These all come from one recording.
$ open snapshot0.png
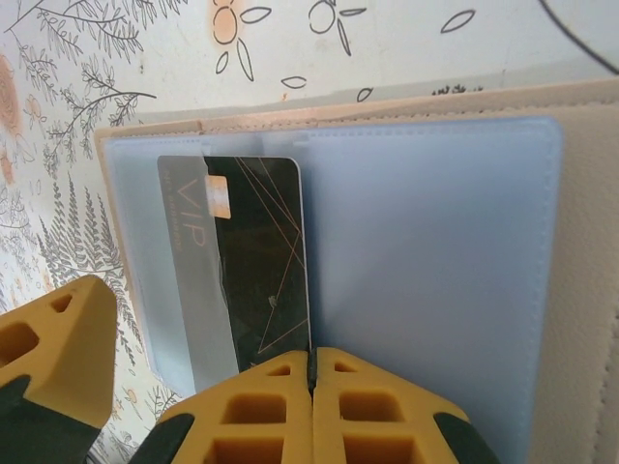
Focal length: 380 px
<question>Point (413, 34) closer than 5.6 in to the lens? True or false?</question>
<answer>true</answer>
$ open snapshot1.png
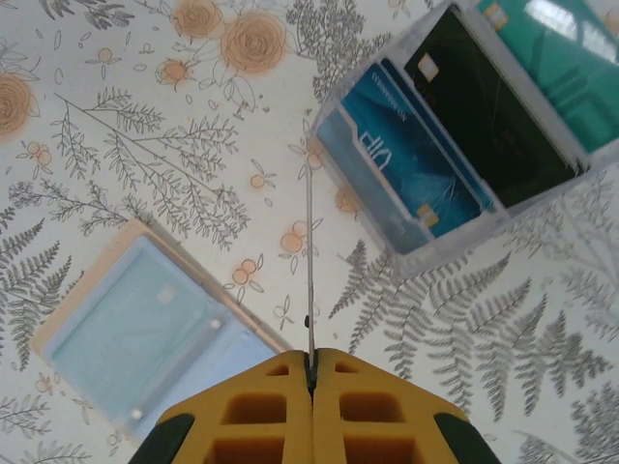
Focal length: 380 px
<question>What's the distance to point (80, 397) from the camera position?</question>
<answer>9.2 in, roughly.</answer>
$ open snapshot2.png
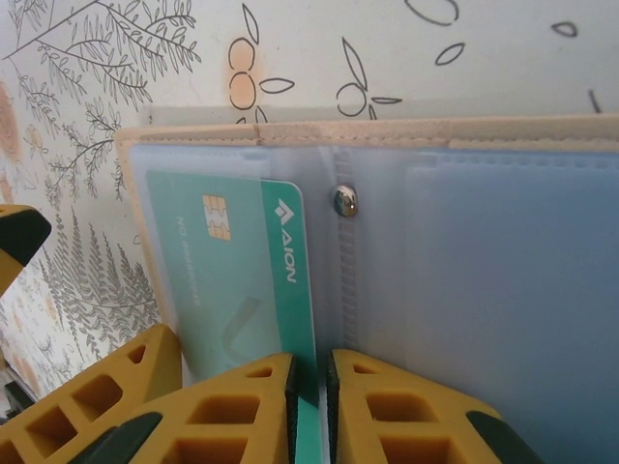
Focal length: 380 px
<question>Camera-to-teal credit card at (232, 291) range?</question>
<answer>It's about 3.9 in away.</answer>
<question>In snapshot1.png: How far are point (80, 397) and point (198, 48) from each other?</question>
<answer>Looks like 9.1 in.</answer>
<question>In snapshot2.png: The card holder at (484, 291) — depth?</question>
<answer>Estimated at 2.7 in.</answer>
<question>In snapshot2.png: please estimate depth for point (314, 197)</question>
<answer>3.2 in.</answer>
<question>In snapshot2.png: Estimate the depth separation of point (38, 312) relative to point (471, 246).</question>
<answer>Point (38, 312) sits 8.3 in further back.</answer>
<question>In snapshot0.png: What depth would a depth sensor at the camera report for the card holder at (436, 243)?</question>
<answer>Approximately 2.9 in.</answer>
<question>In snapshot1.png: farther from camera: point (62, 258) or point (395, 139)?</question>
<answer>That would be point (62, 258).</answer>
